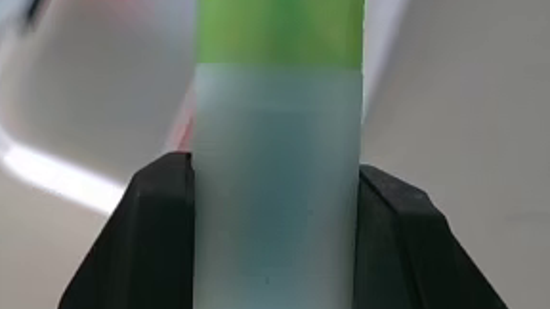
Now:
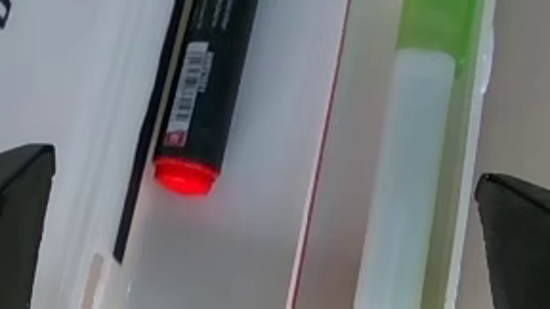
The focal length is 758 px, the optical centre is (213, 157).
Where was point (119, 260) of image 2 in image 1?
[29, 31]
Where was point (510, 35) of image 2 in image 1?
out of view
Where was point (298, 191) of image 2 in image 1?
hidden
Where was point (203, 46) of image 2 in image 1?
out of view
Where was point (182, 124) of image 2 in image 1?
out of view
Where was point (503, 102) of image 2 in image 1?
out of view
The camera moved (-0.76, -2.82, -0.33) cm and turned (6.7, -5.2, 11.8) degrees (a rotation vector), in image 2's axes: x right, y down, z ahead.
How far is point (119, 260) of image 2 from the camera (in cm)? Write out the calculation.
Match in image 1: (29, 31)
Lens distortion: small
Corrected for the turn = (29, 31) rotated by (-6.7, 5.2, -11.8) degrees = (89, 154)
Shift in y = 154 - 260 = -106 px
Pixels from centre = 154 - 157 = -3 px
Depth = (focal length × move down - pixels from centre × move ahead) / shift = (758 × (-2.82) - (-3) × (-0.33)) / (-106) = (-2137.56 - 0.99) / (-106) = -2138.55 / (-106) = 20.2 cm
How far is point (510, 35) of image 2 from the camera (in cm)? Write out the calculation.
Match in image 1: out of view, so can't triangulate
Depth ≈ 21.0 cm
